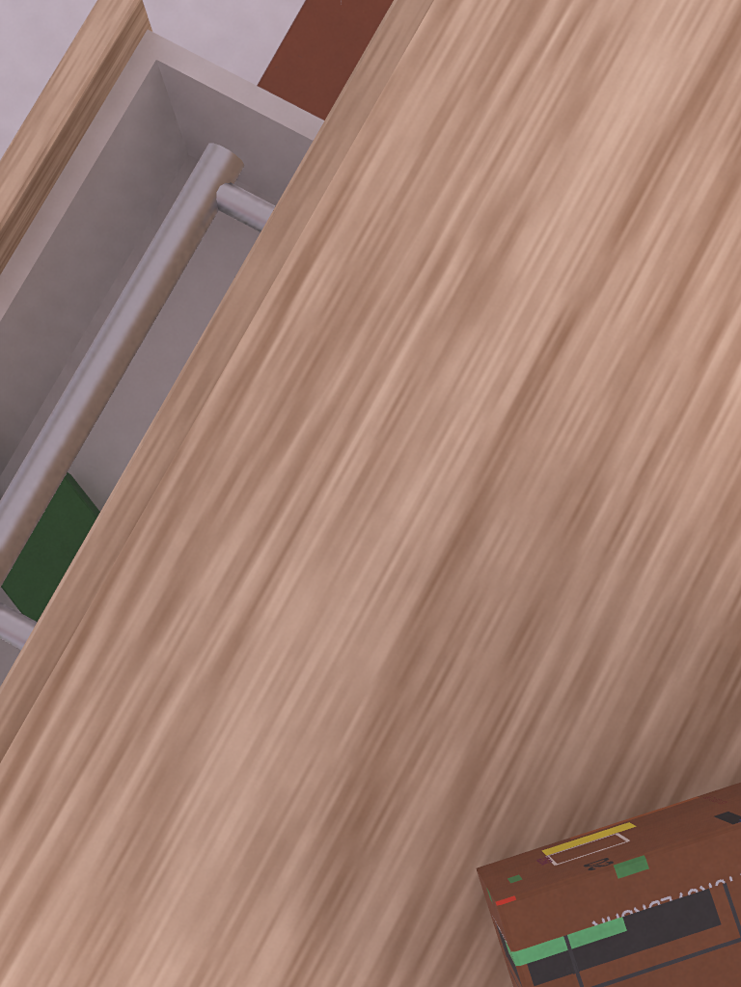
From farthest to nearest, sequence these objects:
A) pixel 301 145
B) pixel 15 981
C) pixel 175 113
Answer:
pixel 175 113 → pixel 301 145 → pixel 15 981

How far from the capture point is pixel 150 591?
262 millimetres

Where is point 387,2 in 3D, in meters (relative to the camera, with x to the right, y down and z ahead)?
(0.012, -0.355, 0.954)

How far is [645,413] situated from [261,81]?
2.447ft

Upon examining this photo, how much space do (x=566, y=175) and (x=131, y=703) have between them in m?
0.139

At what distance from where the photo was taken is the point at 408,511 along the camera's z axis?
26.4 centimetres

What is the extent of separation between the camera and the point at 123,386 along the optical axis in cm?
51.6

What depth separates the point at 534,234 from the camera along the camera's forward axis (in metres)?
0.272

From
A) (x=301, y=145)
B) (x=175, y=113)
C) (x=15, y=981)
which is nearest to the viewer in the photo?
(x=15, y=981)

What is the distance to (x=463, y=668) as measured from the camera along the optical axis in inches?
10.24

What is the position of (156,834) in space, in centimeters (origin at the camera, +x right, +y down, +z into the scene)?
(-4.1, 6.6, 25.5)

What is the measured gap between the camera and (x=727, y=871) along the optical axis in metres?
0.217

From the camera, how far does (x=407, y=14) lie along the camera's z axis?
298 mm

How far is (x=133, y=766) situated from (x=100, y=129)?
0.853 ft

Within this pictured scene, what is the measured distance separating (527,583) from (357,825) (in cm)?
5.8

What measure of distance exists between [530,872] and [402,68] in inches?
6.44

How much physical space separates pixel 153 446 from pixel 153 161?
0.243m

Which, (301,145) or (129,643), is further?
(301,145)

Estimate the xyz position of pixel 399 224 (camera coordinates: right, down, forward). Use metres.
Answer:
(0.006, -0.056, 0.272)

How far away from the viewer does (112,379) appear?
1.102 ft

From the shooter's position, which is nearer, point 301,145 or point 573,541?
point 573,541

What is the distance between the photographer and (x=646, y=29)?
0.913ft
